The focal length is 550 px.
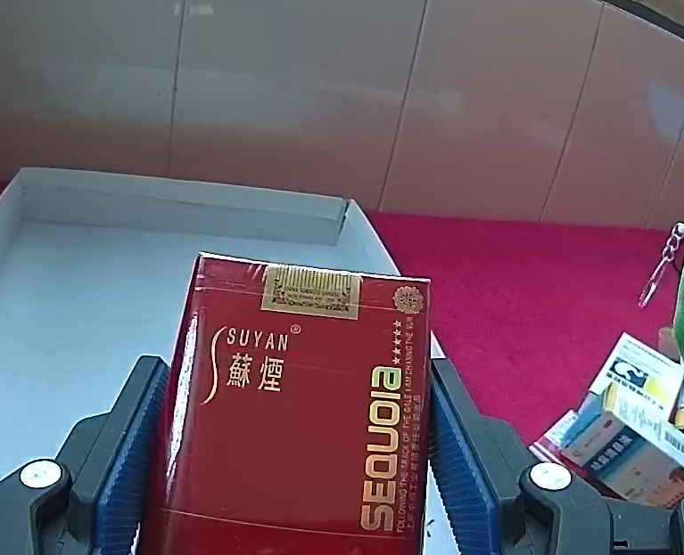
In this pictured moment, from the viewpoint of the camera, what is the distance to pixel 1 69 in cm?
34.9

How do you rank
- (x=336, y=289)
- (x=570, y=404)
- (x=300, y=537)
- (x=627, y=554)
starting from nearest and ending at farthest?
(x=627, y=554) → (x=300, y=537) → (x=336, y=289) → (x=570, y=404)

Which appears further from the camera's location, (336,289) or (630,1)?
(630,1)

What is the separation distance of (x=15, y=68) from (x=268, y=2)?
20.9cm

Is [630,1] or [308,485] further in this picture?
[630,1]

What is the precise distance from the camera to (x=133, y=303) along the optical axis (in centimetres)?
31.8

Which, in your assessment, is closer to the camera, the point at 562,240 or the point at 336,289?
the point at 336,289

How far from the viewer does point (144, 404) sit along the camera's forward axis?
0.317 ft

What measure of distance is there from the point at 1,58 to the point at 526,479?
44.3cm

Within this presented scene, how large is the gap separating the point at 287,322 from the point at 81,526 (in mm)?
57

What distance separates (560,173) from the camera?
0.56m

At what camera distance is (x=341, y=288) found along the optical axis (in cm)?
11.6

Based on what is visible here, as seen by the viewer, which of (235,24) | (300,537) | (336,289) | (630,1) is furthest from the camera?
(630,1)

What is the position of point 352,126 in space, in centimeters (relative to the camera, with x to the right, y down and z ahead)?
(1.0, -13.1, 46.5)

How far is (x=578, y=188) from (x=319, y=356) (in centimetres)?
55.7

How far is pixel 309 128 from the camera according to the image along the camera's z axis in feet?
1.49

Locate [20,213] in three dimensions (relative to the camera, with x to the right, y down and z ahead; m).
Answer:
(-0.228, -0.043, 0.342)

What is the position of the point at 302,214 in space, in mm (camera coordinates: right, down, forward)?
(-30, -48, 416)

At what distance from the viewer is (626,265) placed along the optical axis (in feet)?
1.77

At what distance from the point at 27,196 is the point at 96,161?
84 millimetres

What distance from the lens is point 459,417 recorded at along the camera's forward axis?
0.321 feet

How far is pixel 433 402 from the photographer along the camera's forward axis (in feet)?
0.35

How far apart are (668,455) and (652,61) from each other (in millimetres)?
484
